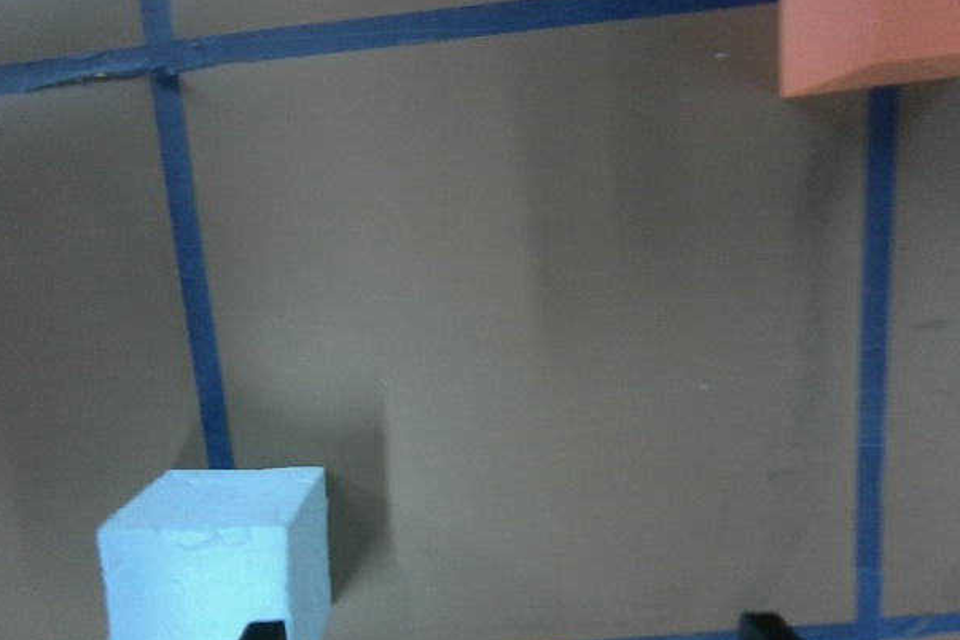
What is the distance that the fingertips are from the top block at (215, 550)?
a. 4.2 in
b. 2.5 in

a

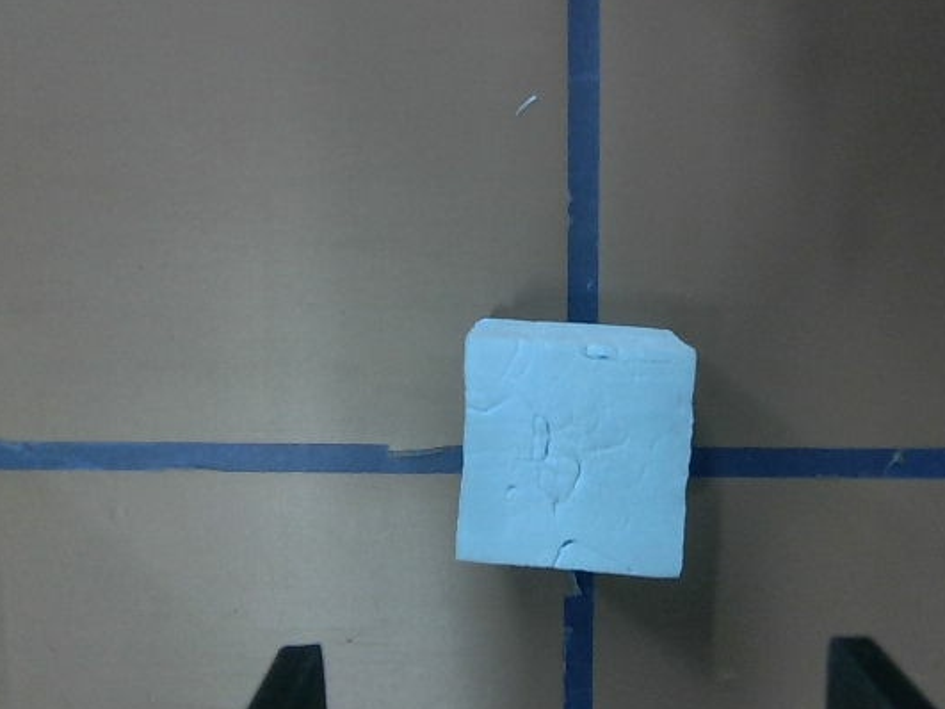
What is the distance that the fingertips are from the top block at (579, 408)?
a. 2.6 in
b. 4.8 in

a

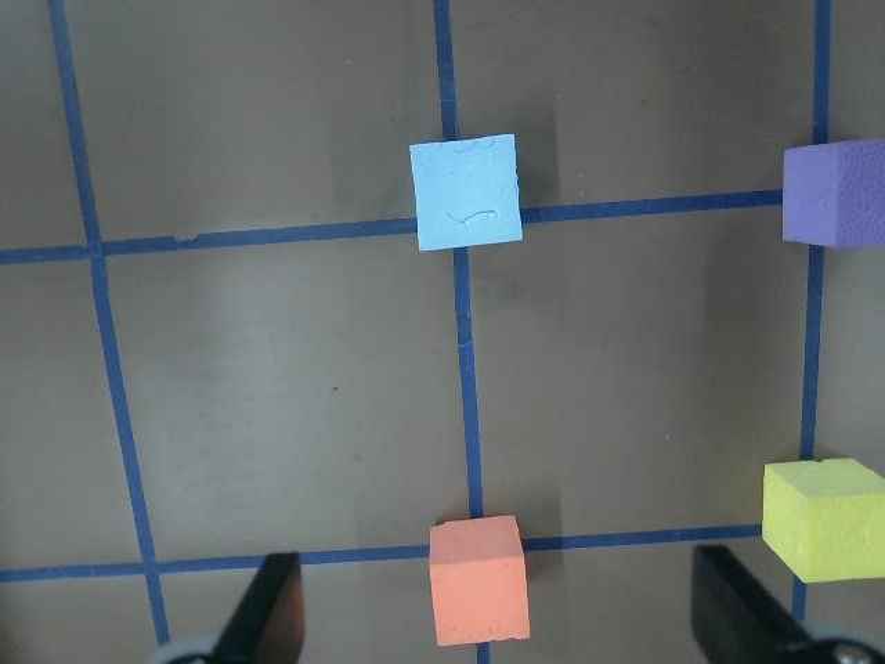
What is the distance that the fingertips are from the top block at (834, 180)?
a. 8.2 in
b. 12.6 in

b

